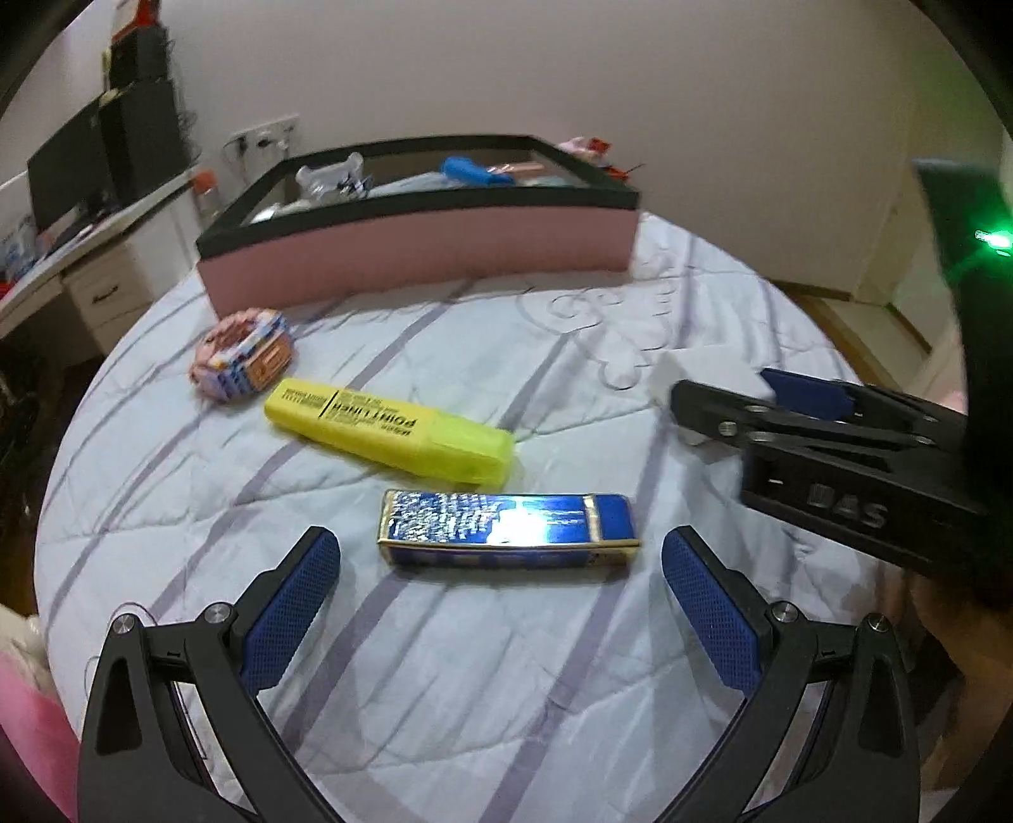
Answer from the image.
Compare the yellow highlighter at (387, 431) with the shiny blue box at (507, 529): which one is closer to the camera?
the shiny blue box
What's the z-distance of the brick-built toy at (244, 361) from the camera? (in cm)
approx. 14.6cm
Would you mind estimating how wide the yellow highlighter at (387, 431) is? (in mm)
approx. 24mm
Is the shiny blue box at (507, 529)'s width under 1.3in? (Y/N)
Y
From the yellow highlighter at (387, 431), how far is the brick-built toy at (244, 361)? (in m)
approx. 0.081m
